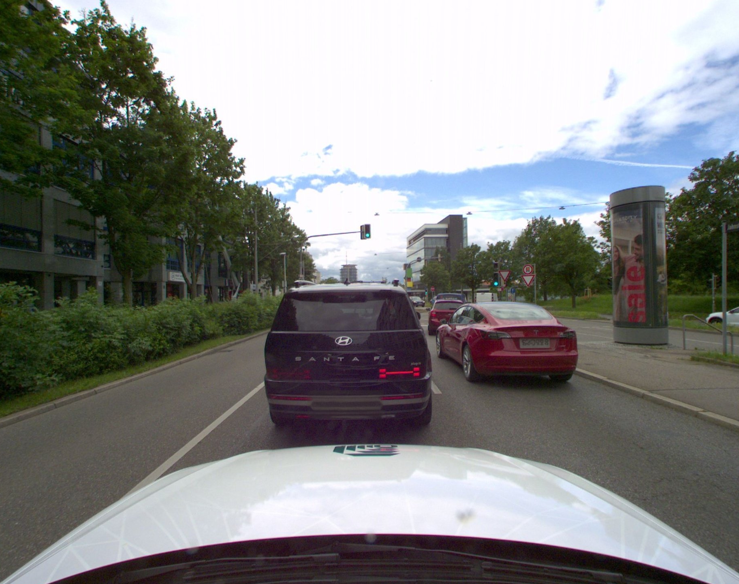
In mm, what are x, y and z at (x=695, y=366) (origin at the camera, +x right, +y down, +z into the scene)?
(6410, 1443, 7901)

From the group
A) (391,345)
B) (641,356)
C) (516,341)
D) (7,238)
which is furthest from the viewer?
(7,238)

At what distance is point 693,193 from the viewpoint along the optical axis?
3329cm

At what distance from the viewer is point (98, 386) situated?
23.8 ft

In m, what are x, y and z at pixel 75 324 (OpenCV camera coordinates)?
(-6.21, 0.68, 8.12)

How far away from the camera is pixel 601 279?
2227cm

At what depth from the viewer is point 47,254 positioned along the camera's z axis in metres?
18.8

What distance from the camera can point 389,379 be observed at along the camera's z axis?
3.87 meters

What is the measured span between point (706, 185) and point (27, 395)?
4298cm

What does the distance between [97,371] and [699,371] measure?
39.2 feet

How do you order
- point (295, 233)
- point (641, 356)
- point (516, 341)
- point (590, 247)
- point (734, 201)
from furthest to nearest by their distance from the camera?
1. point (295, 233)
2. point (590, 247)
3. point (734, 201)
4. point (641, 356)
5. point (516, 341)

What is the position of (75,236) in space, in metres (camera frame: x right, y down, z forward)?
(-15.98, -2.97, 20.91)

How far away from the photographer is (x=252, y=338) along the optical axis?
1645 cm

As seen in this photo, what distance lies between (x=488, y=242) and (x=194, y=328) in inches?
2075

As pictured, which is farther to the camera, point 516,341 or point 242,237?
point 242,237

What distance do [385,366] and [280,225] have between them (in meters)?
44.6

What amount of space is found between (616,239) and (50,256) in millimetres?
24564

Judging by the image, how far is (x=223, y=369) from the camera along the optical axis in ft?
29.4

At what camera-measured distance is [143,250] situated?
18.1 metres

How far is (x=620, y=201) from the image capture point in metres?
12.6

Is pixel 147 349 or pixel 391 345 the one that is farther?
pixel 147 349

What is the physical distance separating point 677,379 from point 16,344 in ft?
35.1

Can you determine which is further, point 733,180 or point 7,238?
point 733,180
